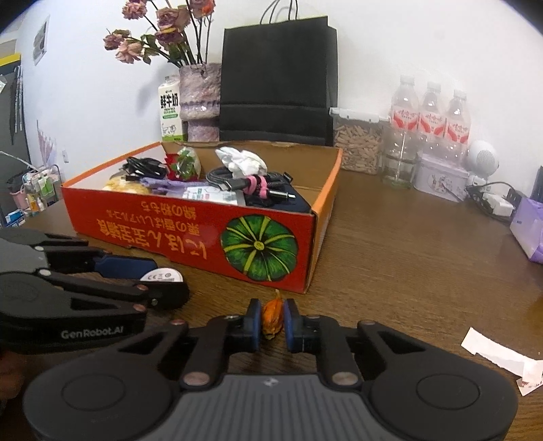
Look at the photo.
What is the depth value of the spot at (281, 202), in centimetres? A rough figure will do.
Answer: Its depth is about 27 cm.
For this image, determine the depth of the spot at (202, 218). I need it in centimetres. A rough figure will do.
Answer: That's 18 cm.
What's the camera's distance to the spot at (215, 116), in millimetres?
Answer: Estimated at 560 mm.
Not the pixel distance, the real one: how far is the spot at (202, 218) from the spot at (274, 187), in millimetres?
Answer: Estimated: 110 mm.
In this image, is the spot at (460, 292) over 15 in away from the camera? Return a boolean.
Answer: False
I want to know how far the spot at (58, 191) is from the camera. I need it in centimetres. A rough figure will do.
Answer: Depth: 133 cm.
